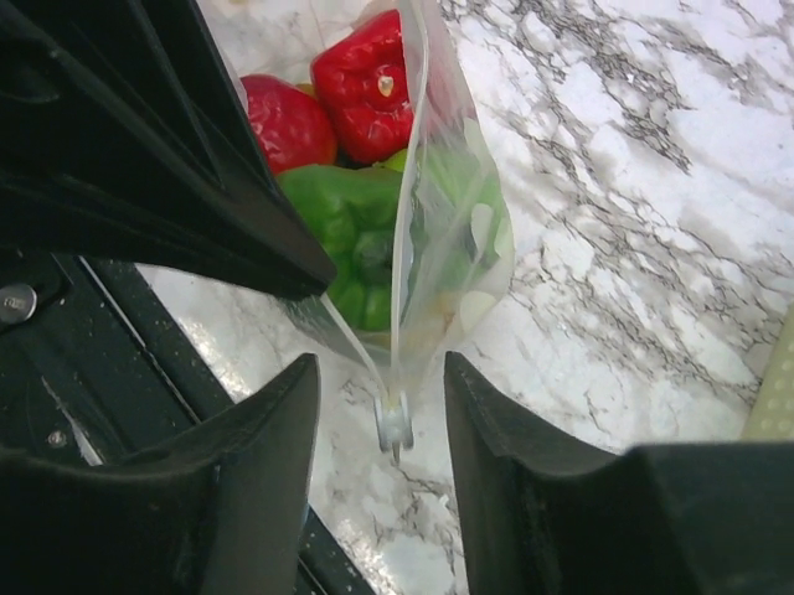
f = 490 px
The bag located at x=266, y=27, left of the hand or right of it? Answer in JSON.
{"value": "left"}
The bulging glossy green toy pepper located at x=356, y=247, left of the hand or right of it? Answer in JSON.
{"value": "left"}
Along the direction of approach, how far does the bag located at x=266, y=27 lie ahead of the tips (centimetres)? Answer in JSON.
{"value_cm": 34.4}
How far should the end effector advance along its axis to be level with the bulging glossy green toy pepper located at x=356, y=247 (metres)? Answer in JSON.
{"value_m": 0.060}
